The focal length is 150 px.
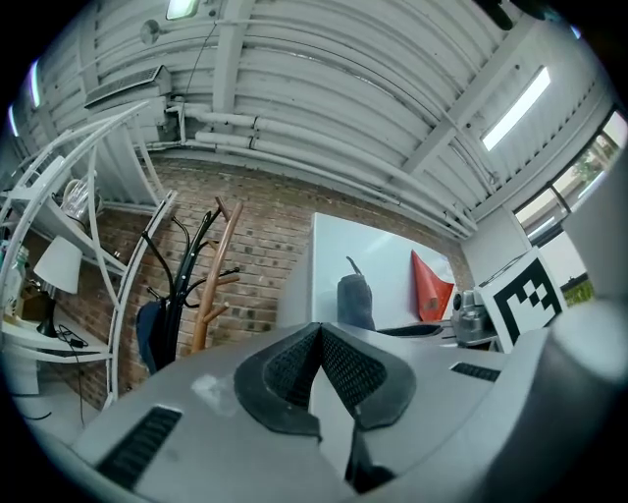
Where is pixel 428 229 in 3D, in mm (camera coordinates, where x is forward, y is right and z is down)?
(1810, 1559, -314)

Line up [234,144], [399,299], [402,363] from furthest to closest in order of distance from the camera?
[234,144] → [399,299] → [402,363]

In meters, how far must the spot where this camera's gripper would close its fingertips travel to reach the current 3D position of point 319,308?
0.09

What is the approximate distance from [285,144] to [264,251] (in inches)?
34.27

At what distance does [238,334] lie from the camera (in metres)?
0.61

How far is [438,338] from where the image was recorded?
97 millimetres

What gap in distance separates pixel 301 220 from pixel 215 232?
580 mm

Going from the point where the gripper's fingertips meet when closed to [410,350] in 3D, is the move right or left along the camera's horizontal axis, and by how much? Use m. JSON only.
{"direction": "right", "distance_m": 0.037}

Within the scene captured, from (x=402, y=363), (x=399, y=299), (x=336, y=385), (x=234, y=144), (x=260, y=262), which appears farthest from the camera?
(x=234, y=144)

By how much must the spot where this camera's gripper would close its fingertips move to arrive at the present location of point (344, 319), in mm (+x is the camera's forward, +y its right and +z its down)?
(42, 22, 20)

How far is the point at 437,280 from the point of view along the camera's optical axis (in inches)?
12.23

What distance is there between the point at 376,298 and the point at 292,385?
7.90 inches

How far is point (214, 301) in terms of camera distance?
637mm

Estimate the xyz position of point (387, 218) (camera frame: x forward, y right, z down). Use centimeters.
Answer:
(149.3, 74.3, -35.4)

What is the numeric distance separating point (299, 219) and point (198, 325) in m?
0.89

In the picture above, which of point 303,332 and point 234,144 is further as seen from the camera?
point 234,144

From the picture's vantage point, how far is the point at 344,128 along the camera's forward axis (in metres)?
1.16

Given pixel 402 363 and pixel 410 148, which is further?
pixel 410 148

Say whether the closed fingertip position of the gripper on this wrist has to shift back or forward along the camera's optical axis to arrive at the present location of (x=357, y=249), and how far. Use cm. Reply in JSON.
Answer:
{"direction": "forward", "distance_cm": 16.0}

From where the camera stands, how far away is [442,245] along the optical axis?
1790 millimetres

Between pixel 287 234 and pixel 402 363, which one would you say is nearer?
pixel 402 363

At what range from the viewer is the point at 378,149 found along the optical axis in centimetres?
132.3

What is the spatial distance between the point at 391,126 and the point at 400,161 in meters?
0.44

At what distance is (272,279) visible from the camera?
79.8 cm

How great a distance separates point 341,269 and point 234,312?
670mm

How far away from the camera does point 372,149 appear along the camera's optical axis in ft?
4.35

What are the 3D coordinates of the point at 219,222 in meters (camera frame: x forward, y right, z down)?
(0.832, -0.619, -0.184)
